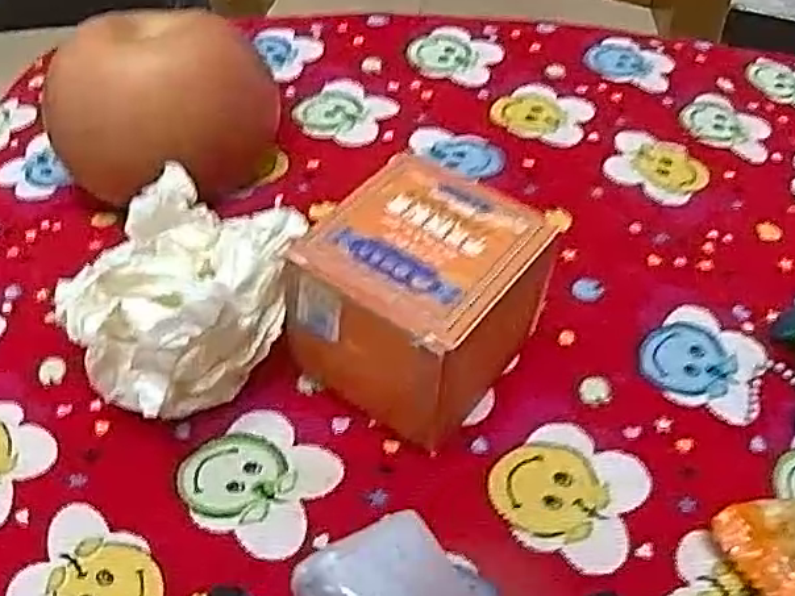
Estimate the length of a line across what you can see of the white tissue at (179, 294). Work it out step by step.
Actual span: about 5.0 cm
Edge pixels: (105, 396), (236, 217)
Span in pixels = sqrt((236 - 105)^2 + (396 - 217)^2) = 222 px
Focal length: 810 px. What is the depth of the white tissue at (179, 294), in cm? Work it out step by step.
Depth = focal length * actual span / span in pixels = 810 * 5.0 / 222 = 18.2 cm
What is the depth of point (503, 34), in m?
0.32
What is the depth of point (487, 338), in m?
0.18
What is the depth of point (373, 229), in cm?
17.5
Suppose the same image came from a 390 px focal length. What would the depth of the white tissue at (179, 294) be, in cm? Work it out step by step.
Depth = focal length * actual span / span in pixels = 390 * 5.0 / 222 = 8.8 cm
